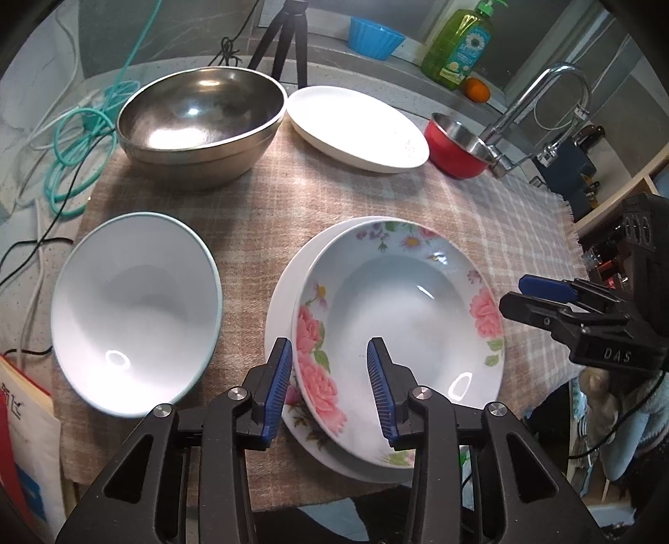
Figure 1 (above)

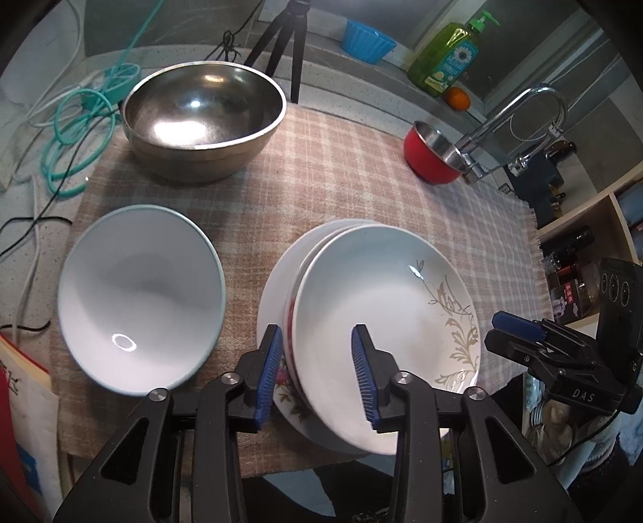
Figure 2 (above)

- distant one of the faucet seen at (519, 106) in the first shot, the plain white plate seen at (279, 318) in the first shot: the faucet
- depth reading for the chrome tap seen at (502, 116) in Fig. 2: 0.29 metres
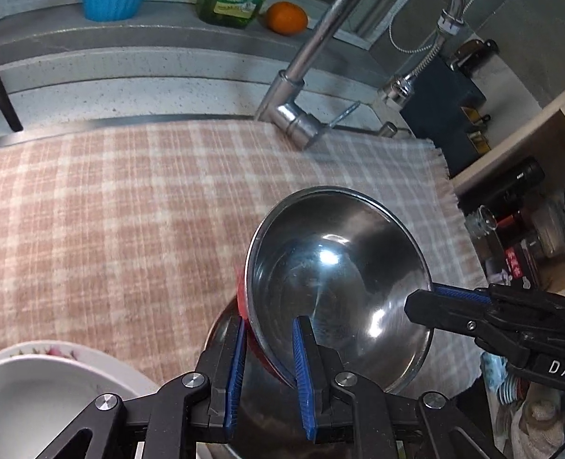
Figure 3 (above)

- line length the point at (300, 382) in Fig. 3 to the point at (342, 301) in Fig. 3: 0.08 metres
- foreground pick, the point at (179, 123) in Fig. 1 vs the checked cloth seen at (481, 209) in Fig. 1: the point at (179, 123) in Fig. 1
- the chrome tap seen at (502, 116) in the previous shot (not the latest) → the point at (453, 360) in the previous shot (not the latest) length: 0.43 metres
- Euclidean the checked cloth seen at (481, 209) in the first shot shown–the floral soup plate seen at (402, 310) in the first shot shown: 0.23 metres
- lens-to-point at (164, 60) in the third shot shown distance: 0.35 metres
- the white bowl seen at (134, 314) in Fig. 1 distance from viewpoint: 0.13 metres
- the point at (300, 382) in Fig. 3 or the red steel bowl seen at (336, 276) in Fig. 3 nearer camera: the point at (300, 382) in Fig. 3
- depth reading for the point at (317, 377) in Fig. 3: 0.08 metres
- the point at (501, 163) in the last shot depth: 0.43 metres
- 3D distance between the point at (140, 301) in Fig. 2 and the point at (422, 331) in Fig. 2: 0.24 metres
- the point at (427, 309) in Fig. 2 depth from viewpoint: 0.22 metres
